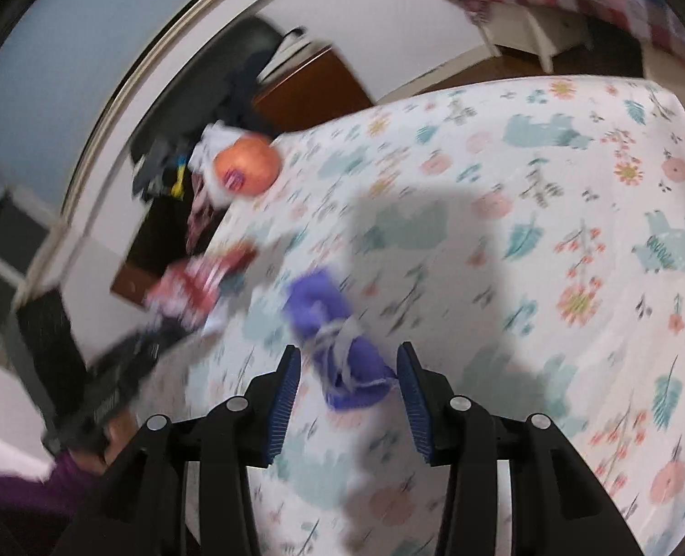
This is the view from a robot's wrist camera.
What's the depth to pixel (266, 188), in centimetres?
32.8 centimetres

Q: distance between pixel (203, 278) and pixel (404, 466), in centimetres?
14.8 centimetres

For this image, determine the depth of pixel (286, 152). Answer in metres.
0.343 metres

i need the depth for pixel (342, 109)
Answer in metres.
0.472 metres

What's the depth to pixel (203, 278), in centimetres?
15.0 centimetres

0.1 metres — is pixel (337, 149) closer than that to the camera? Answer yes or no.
no

